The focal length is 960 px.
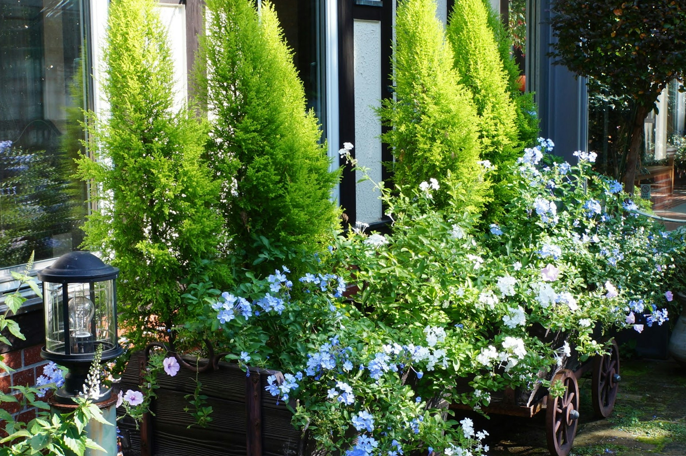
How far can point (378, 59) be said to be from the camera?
6.25m

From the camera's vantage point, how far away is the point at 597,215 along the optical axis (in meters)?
5.75

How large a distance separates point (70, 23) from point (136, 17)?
2.40ft

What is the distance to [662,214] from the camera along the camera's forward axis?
7809 mm

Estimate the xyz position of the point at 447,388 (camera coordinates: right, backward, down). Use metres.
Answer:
(0.41, -3.78, 0.63)

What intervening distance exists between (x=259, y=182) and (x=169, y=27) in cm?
108

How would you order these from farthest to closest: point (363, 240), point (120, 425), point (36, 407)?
point (363, 240)
point (120, 425)
point (36, 407)

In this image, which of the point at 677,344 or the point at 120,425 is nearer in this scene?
the point at 120,425

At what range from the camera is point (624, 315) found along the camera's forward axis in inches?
200

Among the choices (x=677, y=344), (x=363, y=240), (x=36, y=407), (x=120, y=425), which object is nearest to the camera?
(x=36, y=407)

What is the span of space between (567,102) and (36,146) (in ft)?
17.8

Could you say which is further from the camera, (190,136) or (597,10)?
(597,10)

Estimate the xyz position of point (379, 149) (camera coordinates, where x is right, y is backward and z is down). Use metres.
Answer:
(0.23, -6.28, -0.52)

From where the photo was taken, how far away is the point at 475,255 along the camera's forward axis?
4.39 metres

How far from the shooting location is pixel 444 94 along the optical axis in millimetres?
5491

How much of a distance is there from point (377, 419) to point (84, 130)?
1911 millimetres

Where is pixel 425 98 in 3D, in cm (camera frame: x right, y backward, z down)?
(47, -549, -74)

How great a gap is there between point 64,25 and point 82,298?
69.3 inches

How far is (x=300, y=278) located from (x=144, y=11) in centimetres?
123

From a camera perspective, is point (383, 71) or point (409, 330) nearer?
point (409, 330)

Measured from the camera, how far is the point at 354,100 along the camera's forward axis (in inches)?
237

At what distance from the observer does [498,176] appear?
6.12 m

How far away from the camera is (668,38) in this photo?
612 cm
